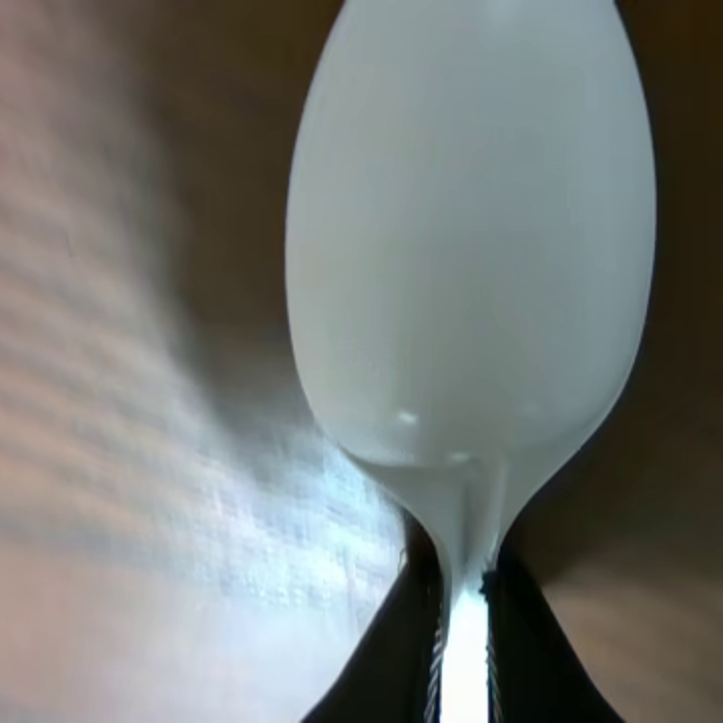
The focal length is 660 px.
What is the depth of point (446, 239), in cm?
6.4
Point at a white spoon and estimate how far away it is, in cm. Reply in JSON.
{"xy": [472, 207], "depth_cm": 6.2}
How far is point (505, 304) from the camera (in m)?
0.068
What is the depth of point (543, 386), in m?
0.074
